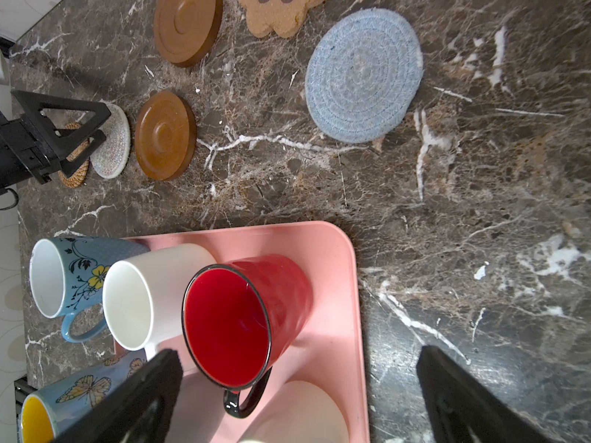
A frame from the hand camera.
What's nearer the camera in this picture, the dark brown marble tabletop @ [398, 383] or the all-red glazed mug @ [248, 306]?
The dark brown marble tabletop sits closer.
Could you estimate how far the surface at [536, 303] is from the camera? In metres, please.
Estimated at 0.176 m.
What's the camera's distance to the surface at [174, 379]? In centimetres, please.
Its depth is about 9.2 cm.
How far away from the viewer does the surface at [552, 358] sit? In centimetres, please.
Approximately 17.3 cm.
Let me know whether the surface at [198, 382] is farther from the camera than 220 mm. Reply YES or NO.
YES.
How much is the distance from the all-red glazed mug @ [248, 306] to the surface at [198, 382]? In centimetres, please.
I'd say 11.0 cm.
